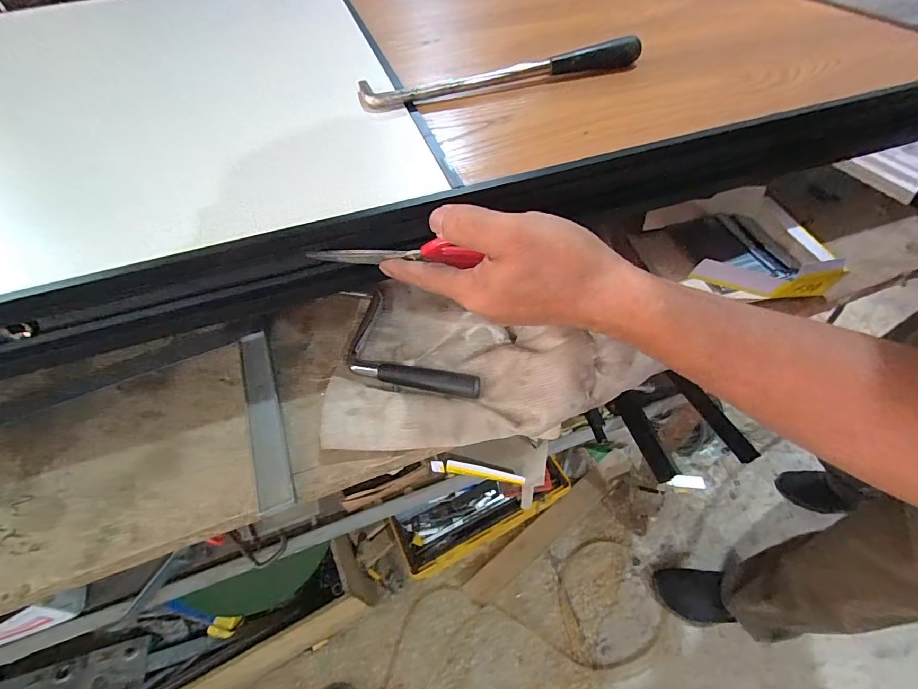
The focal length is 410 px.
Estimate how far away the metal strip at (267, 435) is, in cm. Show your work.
Edges: (256, 331), (278, 512)
Real size: about 15.8 cm
Apparent size = sqrt((278 - 256)^2 + (512 - 331)^2) = 182 px
Depth = focal length * real size / apparent size = 410 * 15.8 / 182 = 35.6 cm
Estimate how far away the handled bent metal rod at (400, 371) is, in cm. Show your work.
Edges: (367, 294), (481, 393)
Real size: about 13.9 cm
Apparent size = sqrt((481 - 367)^2 + (393 - 294)^2) = 151 px
Depth = focal length * real size / apparent size = 410 * 13.9 / 151 = 37.7 cm
